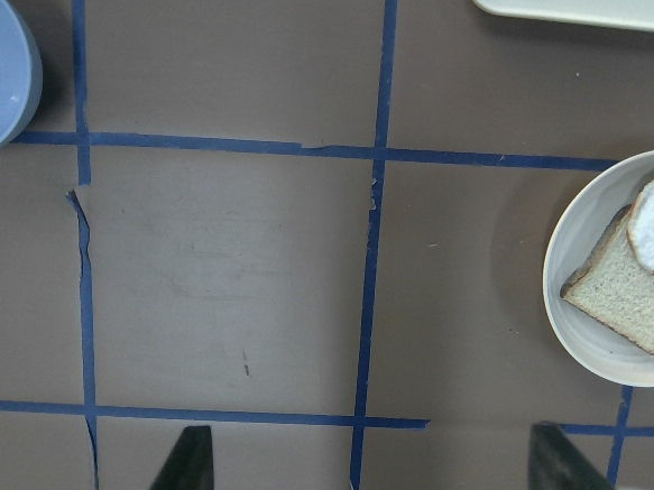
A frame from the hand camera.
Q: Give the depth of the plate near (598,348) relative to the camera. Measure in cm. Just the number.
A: 45.3
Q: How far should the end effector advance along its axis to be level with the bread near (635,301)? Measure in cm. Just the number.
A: 27.7
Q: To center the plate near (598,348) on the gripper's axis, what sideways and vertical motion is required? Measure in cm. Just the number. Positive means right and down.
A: 22.3, 5.9
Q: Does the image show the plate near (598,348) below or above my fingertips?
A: above
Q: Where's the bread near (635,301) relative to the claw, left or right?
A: right
